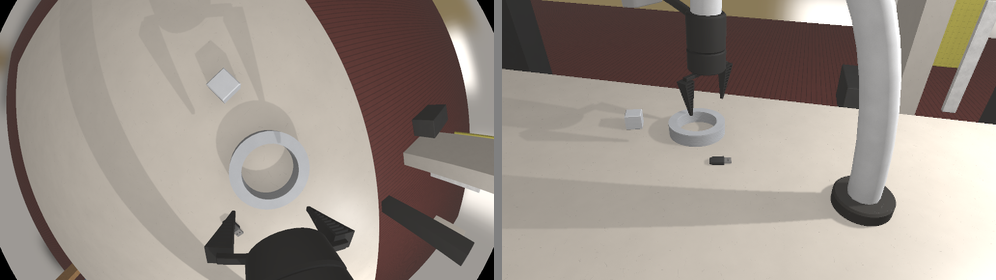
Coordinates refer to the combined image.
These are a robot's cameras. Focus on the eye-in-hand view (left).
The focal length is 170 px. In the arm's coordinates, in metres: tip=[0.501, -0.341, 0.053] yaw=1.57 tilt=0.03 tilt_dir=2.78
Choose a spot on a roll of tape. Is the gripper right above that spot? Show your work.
Roll of tape: at (280, 193)
Going straight down, the gripper lands at: (264, 188)
Offset right in the image ≈ 0.022 m
Offset up in the image ≈ -0.002 m
Image right, in the arm's axes = (cos(yaw), sin(yaw)) = (cos(1.57), sin(1.57)) = (0.001, 1.000)
Image up, in the arm's axes = (-sin(yaw), cos(yaw)) = (-1.000, 0.001)
Move = offset right · image right + offset up · image up = 0.022 · (0.001, 1.000) + (-0.002) · (-1.000, 0.001) = (0.002, 0.022) m
Target = tip + move = (0.501, -0.341) + (0.002, 0.022) = (0.503, -0.319) m
Length of the move = √(0.002² + 0.022²) = 0.022 m
Lined up (within 0.02 m)? 0.022 ≥ 0.02, so no
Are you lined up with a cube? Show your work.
Cube: at (223, 85)
Going straight down, the gripper lands at: (264, 188)
Offset right in the image ≈ -0.053 m
Offset up in the image ≈ 0.140 m
Image right, in the arm's axes = (cos(yaw), sin(yaw)) = (cos(1.57), sin(1.57)) = (0.001, 1.000)
Image up, in the arm's axes = (-sin(yaw), cos(yaw)) = (-1.000, 0.001)
Move = offset right · image right + offset up · image up = -0.053 · (0.001, 1.000) + 0.140 · (-1.000, 0.001) = (-0.140, -0.053) m
Target = tip + move = (0.501, -0.341) + (-0.140, -0.053) = (0.361, -0.394) m
Length of the move = √((-0.140)² + (-0.053)²) = 0.150 m
Lined up (within 0.02 m)? 0.150 ≥ 0.02, so no
